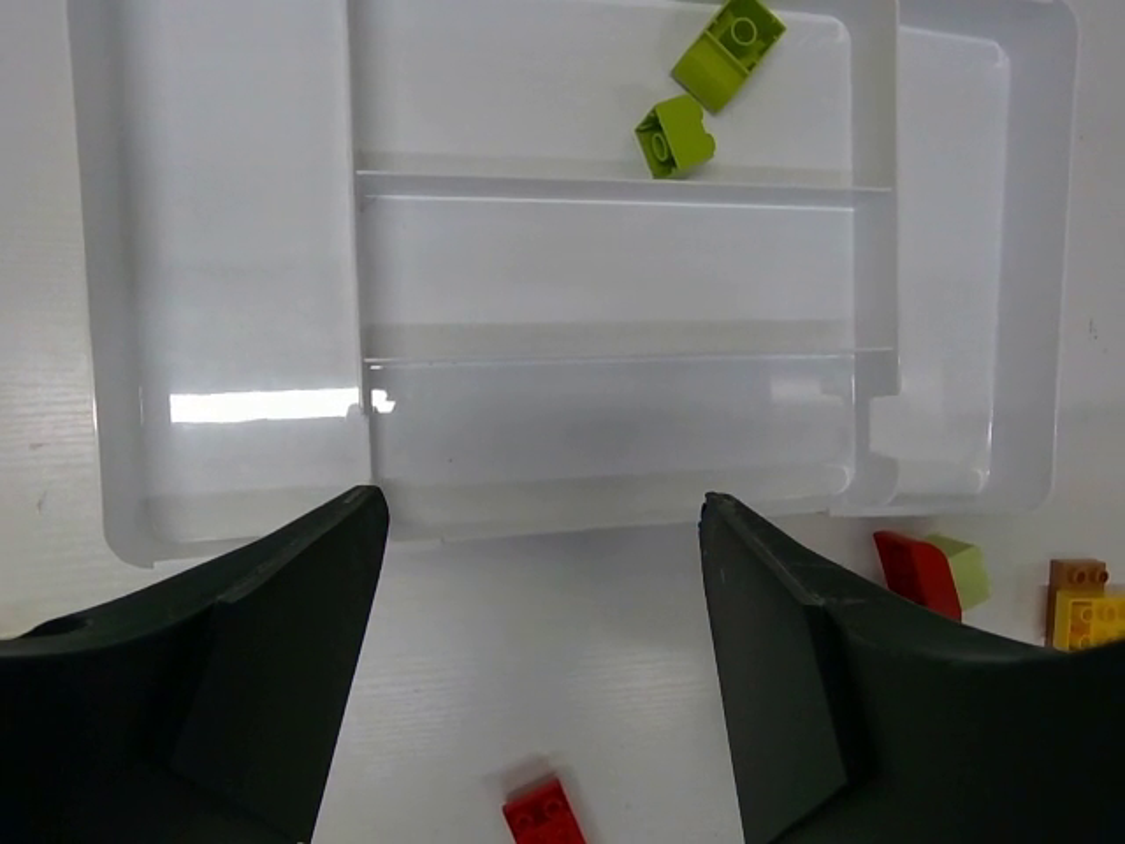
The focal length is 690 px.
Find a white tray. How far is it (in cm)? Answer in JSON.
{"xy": [229, 440], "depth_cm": 31.8}
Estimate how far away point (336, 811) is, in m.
0.339
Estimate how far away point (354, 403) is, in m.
0.329
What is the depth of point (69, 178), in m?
0.300
